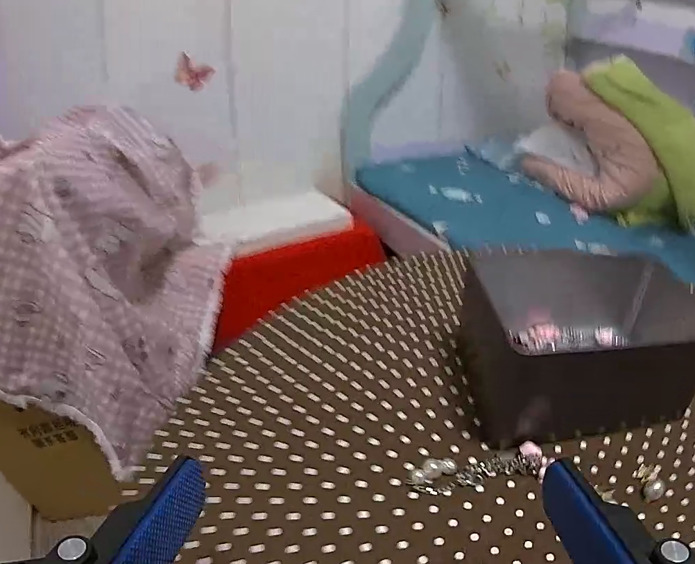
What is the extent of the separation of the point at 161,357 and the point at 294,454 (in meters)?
0.652

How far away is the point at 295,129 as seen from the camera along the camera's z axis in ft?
4.586

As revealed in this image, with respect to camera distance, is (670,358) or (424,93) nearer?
(670,358)

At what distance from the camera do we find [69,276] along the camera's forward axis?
1.821 ft

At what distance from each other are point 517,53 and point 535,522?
1907mm

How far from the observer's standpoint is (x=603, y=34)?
1.437 meters

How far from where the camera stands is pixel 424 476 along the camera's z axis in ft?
0.612

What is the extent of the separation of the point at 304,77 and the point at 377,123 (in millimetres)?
325

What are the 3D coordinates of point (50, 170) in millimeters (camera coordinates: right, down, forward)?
(-461, -190, 530)

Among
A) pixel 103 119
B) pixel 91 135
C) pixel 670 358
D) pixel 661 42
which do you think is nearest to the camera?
pixel 670 358

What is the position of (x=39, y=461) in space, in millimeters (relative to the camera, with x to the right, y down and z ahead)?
(-703, 367, 705)

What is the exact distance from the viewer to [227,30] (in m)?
1.141

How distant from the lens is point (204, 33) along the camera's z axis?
1.115 m

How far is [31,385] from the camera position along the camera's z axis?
594 millimetres

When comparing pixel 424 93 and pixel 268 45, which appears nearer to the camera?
pixel 268 45

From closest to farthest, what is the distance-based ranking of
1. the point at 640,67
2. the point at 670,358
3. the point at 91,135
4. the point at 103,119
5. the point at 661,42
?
the point at 670,358 < the point at 91,135 < the point at 103,119 < the point at 661,42 < the point at 640,67

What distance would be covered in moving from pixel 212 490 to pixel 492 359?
0.155m

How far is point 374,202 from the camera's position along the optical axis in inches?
54.46

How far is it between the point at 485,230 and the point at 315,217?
0.505 m

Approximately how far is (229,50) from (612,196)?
127.2 centimetres

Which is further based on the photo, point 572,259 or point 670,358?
point 572,259

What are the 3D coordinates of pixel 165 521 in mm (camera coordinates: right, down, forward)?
(-45, 55, 83)

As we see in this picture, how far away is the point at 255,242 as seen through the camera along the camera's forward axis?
120.0cm
